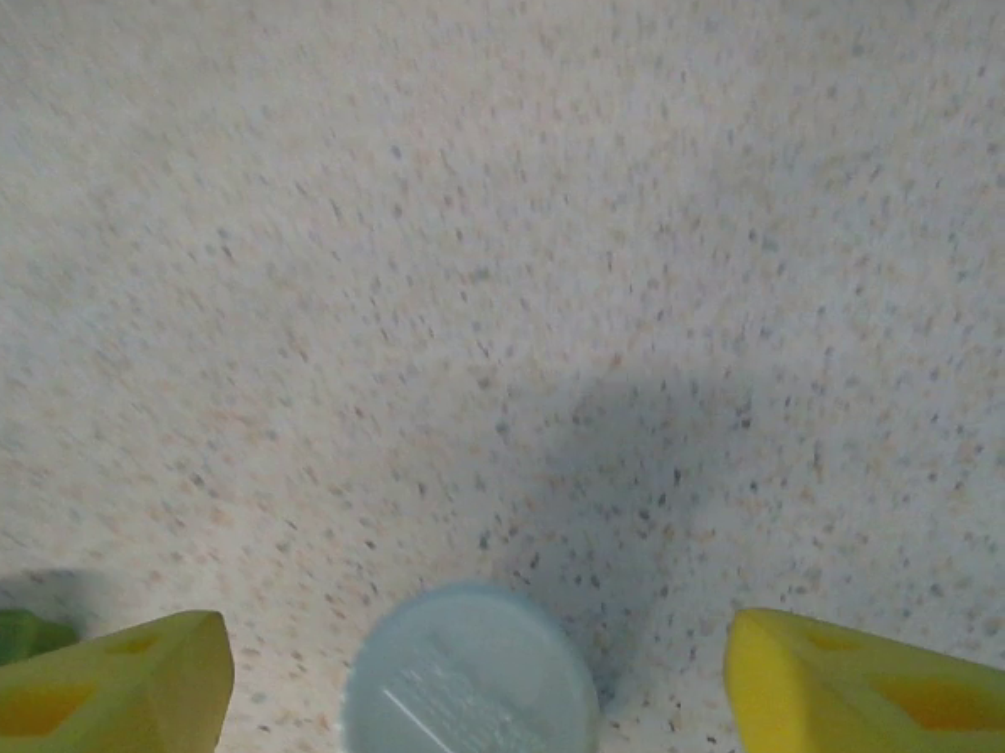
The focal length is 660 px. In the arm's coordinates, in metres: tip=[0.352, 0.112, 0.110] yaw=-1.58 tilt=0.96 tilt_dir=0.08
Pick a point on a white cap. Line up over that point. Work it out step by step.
White cap: at (470, 698)
Where the gripper would land: (487, 658)
Error right in the picture ≈ -0.002 m
Error up in the picture ≈ -0.005 m
Picture right, in the arm's axes = (cos(yaw), sin(yaw)) = (cos(-1.58), sin(-1.58)) = (-0.009, -1.000)
Picture up, in the arm's axes = (-sin(yaw), cos(yaw)) = (1.000, -0.009)
Move = error right · picture right + error up · picture up = -0.002 · (-0.009, -1.000) + (-0.005) · (1.000, -0.009) = (-0.005, 0.002) m
Target = tip + move = (0.352, 0.112) + (-0.005, 0.002) = (0.347, 0.114) m
Distance to move = √((-0.005)² + 0.002²) = 0.005 m
Lined up to begin with (within 0.02 m)? 0.005 < 0.02, so yes
